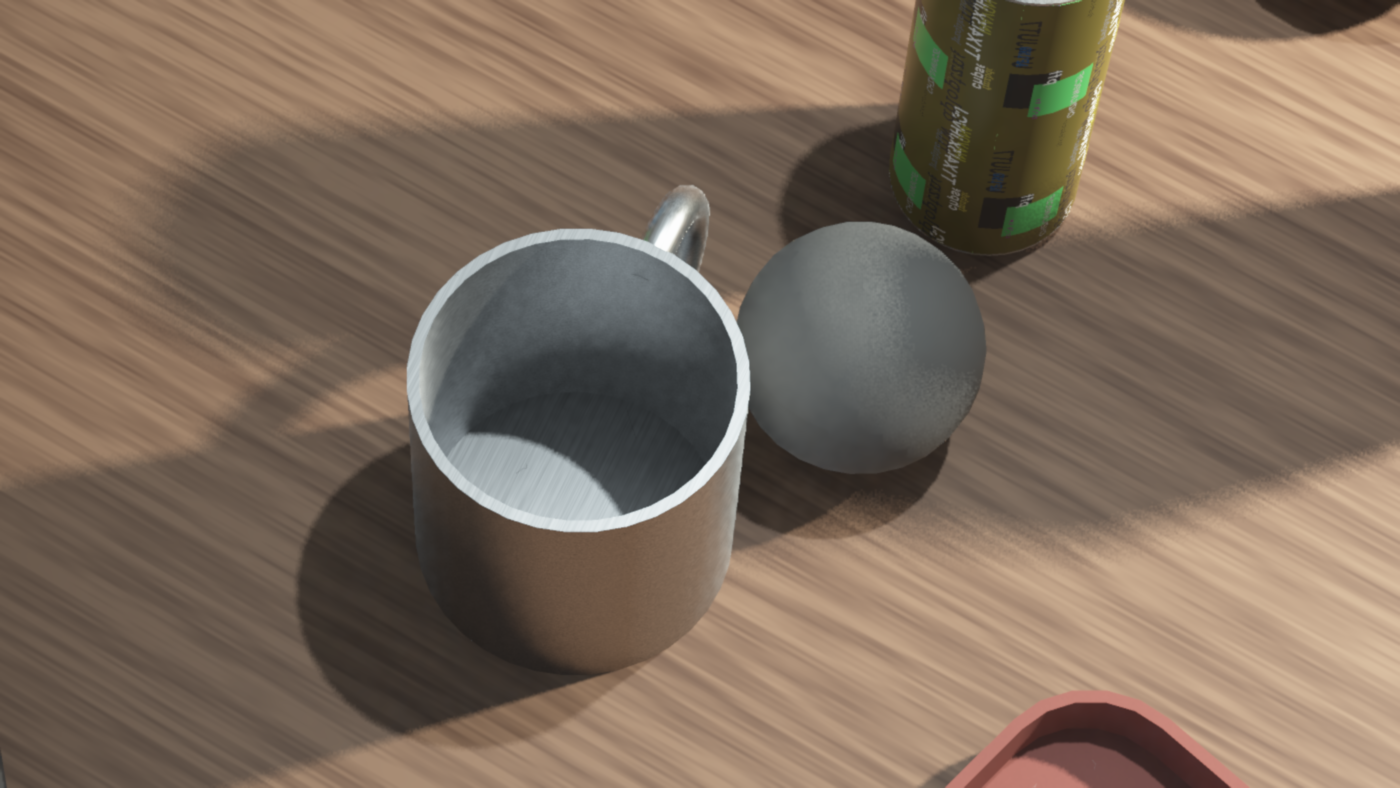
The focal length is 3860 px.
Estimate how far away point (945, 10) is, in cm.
97.8
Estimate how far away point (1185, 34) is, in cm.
110.9
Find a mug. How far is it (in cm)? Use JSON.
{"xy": [579, 431], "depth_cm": 103.7}
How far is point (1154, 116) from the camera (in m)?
1.096
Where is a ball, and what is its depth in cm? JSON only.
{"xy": [861, 347], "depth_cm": 98.6}
